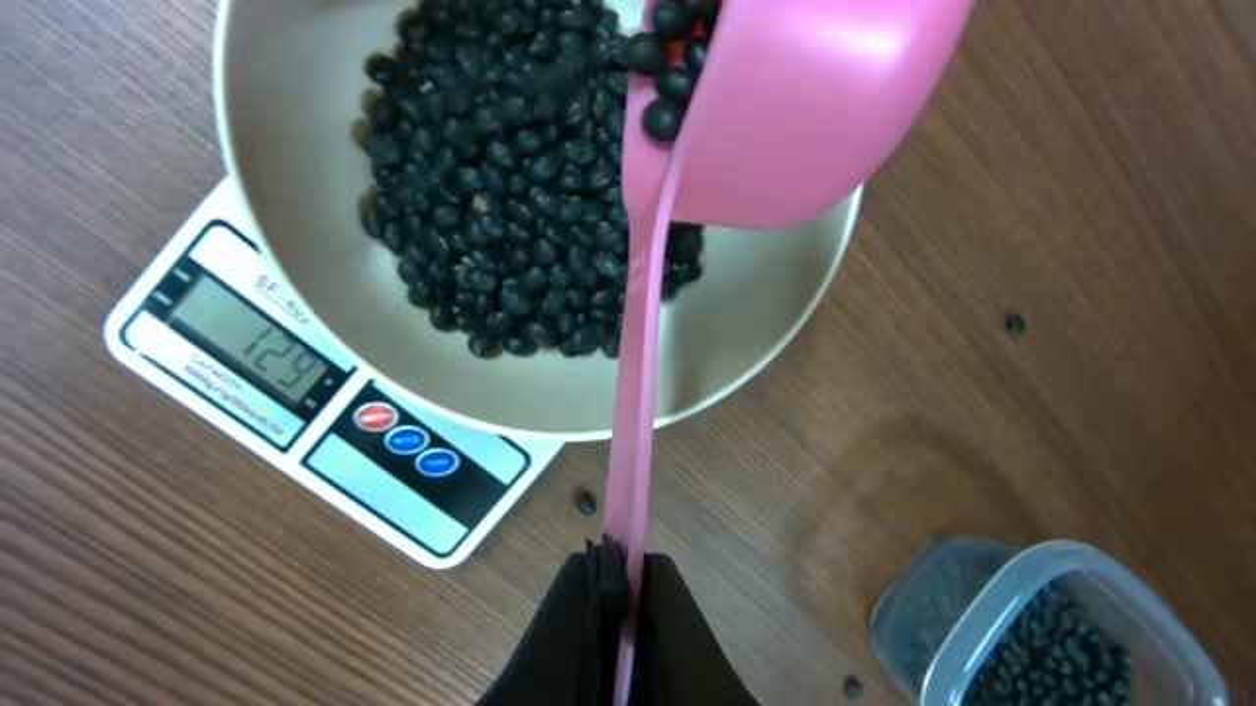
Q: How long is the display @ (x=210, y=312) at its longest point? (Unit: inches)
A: 2.0 inches.
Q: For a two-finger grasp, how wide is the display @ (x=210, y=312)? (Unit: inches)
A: 0.7 inches.
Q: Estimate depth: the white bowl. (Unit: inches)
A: 6.5 inches.
